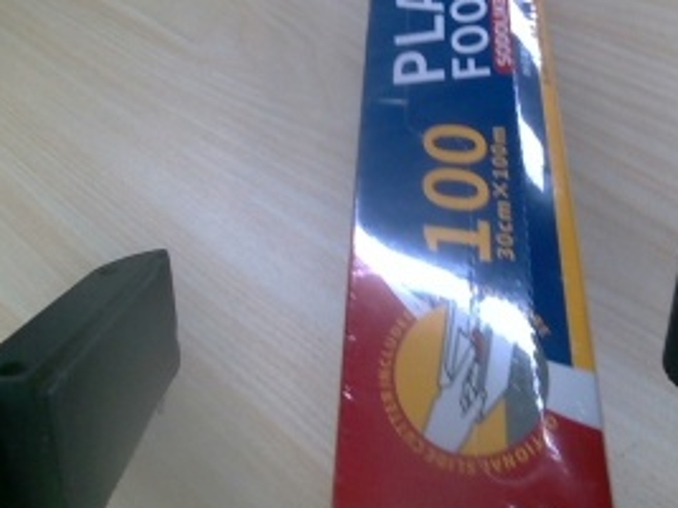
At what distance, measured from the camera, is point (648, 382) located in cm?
15.3

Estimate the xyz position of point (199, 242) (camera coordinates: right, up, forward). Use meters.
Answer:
(-0.048, 0.004, 0.193)

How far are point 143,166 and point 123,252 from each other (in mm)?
36

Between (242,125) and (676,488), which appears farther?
(242,125)

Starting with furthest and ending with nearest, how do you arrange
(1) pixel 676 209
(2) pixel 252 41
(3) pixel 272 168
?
(2) pixel 252 41, (3) pixel 272 168, (1) pixel 676 209

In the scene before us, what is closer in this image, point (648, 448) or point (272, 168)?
point (648, 448)

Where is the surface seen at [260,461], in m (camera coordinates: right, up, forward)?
(-0.022, -0.059, 0.160)

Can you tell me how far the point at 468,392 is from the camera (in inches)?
4.16

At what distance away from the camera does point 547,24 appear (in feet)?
0.698

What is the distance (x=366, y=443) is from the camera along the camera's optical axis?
0.106 metres

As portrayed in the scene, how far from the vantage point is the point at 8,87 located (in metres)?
0.240

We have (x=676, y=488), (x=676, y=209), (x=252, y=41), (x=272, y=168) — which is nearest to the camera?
(x=676, y=488)

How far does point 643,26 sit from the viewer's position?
8.10 inches

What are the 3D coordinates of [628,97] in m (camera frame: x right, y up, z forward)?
(0.105, 0.057, 0.193)

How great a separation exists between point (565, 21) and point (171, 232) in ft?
0.564

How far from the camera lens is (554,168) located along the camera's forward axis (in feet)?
0.408

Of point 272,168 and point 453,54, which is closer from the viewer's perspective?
point 453,54

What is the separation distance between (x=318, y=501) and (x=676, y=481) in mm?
96

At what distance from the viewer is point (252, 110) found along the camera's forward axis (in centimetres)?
21.5

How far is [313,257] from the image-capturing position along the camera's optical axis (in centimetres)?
18.5

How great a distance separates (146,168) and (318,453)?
12.2 centimetres

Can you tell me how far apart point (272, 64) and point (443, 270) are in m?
0.142
